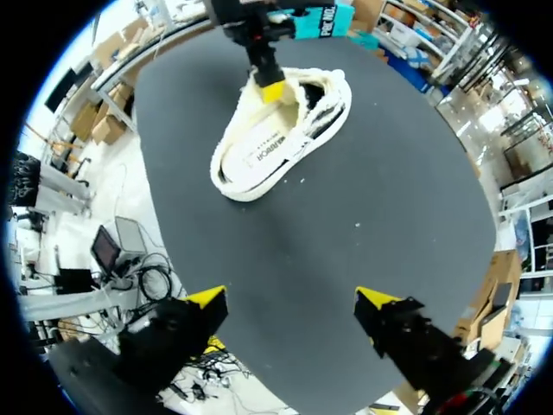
What's the distance between the point at (205, 166) and the point at (282, 253) in centimetres? -> 17.0 centimeters
Depth of the point at (246, 215) from the viewer in centimetres? -> 23.2 centimeters
I'm trying to tell which is farther from the camera, the point at (227, 181) or the point at (205, 166). -> the point at (205, 166)
Which object has the greater depth, the point at (216, 309) or the point at (282, 253)? -> the point at (282, 253)
Could you check if the point at (211, 104) is closer to the camera than 59 centimeters? Yes or no? -> yes
How far does the point at (177, 167) lie from the point of view of this shot in centimetres? -> 24.0 centimeters
